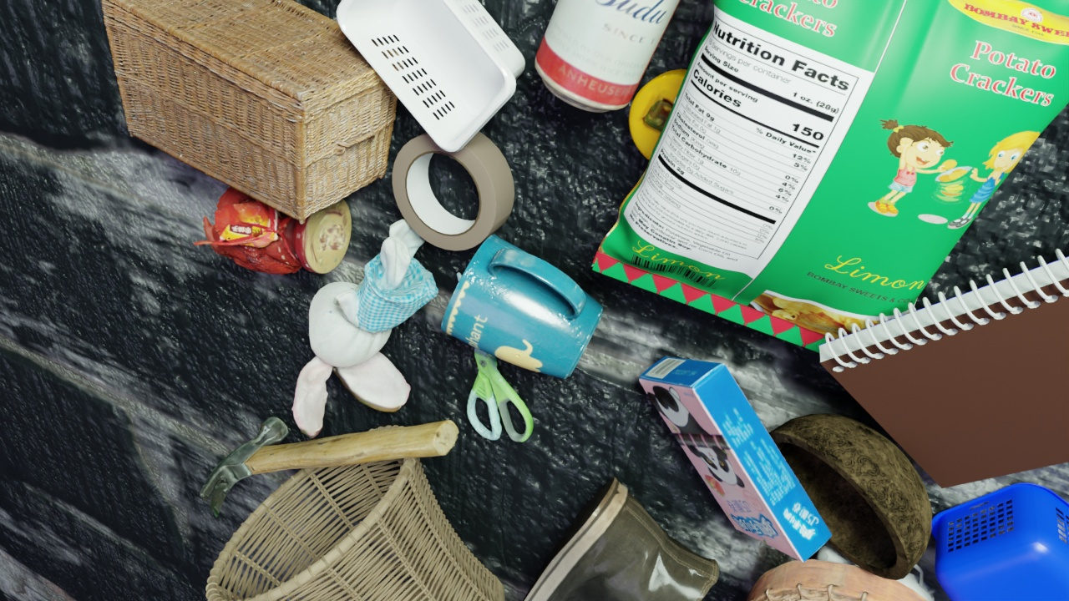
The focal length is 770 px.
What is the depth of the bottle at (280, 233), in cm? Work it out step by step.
Opposite edges: (203, 225), (349, 241)
True span ≈ 12.7 cm
Span in pixels = √((349 − 203)² + (241 − 225)²) = 147 px
Depth = focal length × true span / span in pixels = 770 × 12.7 / 147 = 66.5 cm
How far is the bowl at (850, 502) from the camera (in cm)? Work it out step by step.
Opposite edges: (815, 414), (903, 577)
True span ≈ 12.7 cm
Span in pixels = √((903 − 815)² + (577 − 414)²) = 185 px
Depth = focal length × true span / span in pixels = 770 × 12.7 / 185 = 52.9 cm
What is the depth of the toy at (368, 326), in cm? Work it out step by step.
Opposite edges: (403, 220), (311, 437)
True span ≈ 20.6 cm
Span in pixels = √((403 − 311)² + (437 − 220)²) = 236 px
Depth = focal length × true span / span in pixels = 770 × 20.6 / 236 = 67.2 cm
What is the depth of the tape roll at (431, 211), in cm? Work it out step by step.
Opposite edges: (393, 191), (515, 191)
True span ≈ 9.5 cm
Span in pixels = 515 − 393 = 122 px
Depth = focal length × true span / span in pixels = 770 × 9.5 / 122 = 60.0 cm
